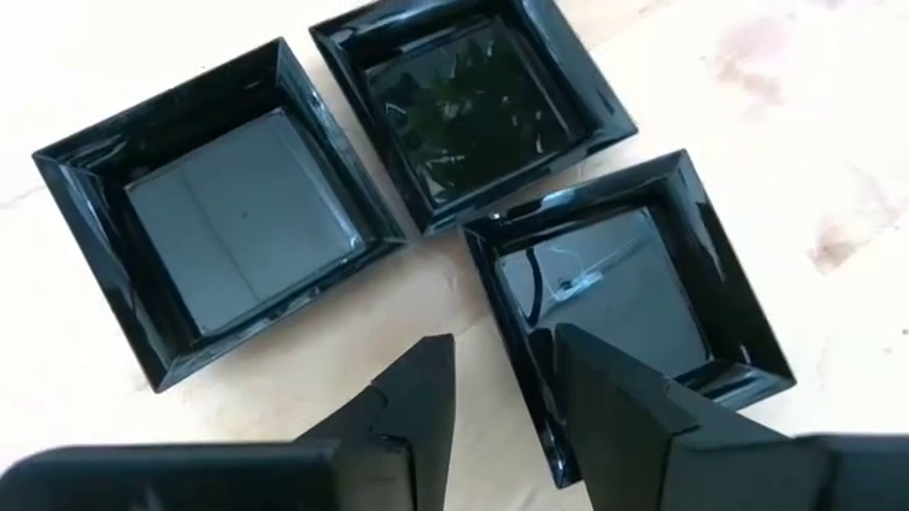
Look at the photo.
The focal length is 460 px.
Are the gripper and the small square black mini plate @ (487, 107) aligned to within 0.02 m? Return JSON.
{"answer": false}

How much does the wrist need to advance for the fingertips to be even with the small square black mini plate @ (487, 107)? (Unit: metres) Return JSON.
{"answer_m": 0.034}

